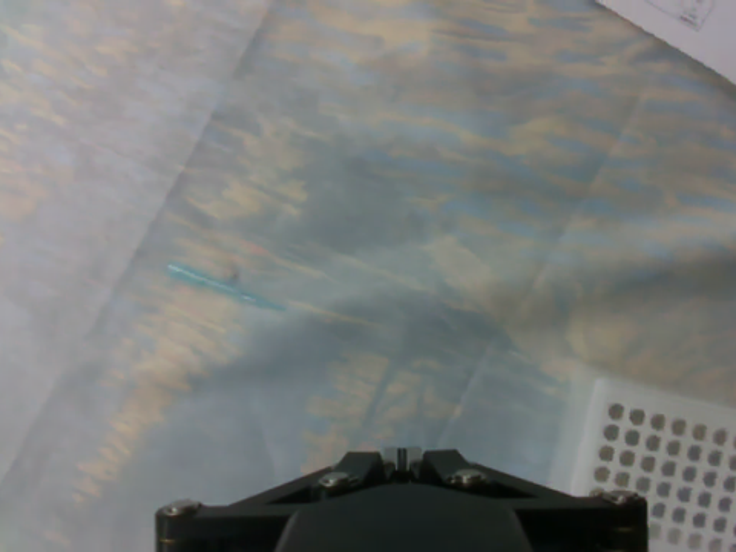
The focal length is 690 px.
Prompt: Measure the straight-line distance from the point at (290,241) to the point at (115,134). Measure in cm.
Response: 11.6 cm

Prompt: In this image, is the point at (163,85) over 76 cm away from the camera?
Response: no

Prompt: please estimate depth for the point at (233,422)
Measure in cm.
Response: 40.5 cm

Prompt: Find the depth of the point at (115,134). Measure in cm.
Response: 40.5 cm

